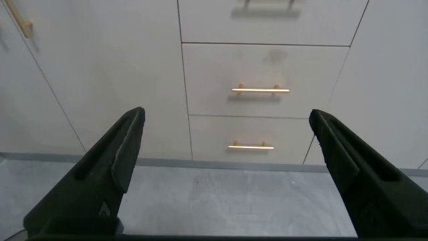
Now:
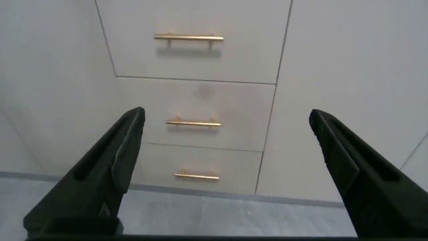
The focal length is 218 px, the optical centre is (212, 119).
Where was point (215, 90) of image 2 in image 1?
[286, 54]
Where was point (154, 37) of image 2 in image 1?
out of view
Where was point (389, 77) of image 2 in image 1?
out of view
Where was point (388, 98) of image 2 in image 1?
out of view
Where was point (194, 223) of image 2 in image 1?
[250, 193]
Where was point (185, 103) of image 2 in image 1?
[252, 70]
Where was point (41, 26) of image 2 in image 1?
out of view
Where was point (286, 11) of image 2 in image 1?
out of view
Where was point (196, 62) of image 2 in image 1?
[273, 24]
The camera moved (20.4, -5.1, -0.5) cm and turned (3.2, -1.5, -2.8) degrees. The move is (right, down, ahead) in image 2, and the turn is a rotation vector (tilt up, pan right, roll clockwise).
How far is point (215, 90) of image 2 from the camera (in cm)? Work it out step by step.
Same point in image 1: (286, 54)
Lens distortion: small
Corrected for the turn = (286, 54) rotated by (-3.2, 1.5, 2.8) degrees = (294, 70)
Disparity in x = 294 - 215 = 79 px
Pixels from centre = 294 - 212 = 82 px
Depth = (focal length · move right - pixels from centre · move ahead) / disparity = (218 · 20.4 - 82 · (-0.5)) / 79 = (4447.2 - (-41)) / 79 = 4488.2 / 79 = 56.8 cm
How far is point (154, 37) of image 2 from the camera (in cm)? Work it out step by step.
Same point in image 1: out of view, so can't triangulate
Depth by eye ≈ 48.4 cm
